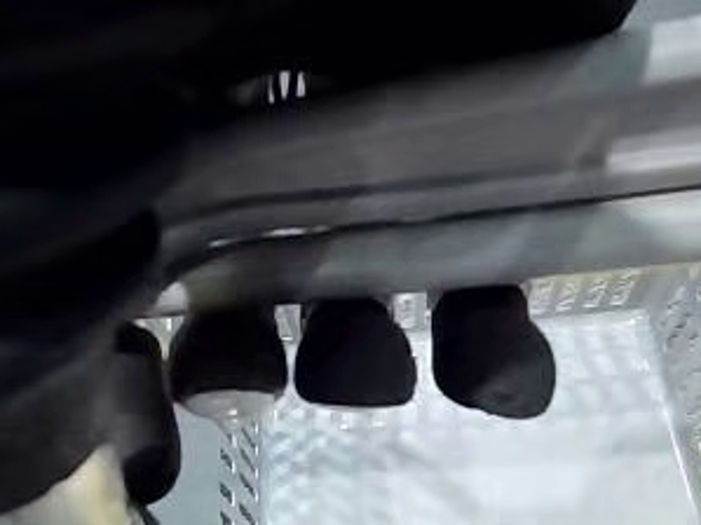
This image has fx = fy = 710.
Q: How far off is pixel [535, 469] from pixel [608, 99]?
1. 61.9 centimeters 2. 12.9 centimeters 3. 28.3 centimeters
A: 3. 28.3 centimeters
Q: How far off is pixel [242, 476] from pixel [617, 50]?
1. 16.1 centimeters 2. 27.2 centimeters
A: 2. 27.2 centimeters
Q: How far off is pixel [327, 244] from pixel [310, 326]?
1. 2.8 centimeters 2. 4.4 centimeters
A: 1. 2.8 centimeters
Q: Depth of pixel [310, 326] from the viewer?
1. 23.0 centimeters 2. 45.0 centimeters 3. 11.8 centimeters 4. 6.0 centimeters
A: 3. 11.8 centimeters
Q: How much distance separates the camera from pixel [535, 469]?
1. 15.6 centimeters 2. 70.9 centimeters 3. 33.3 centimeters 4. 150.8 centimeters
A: 3. 33.3 centimeters
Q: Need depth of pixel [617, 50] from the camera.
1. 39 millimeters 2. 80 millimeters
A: 2. 80 millimeters
